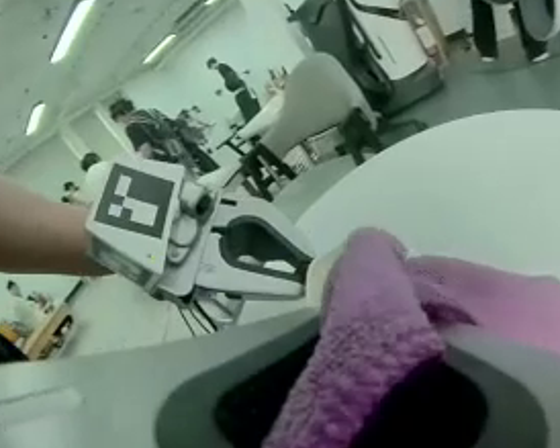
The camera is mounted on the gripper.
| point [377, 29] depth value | 1.73 m |
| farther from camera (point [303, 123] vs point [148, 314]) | point [148, 314] |
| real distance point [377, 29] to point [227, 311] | 1.98 m |
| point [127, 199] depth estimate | 0.24 m |
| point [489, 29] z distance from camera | 1.61 m |
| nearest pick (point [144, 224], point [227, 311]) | point [144, 224] |
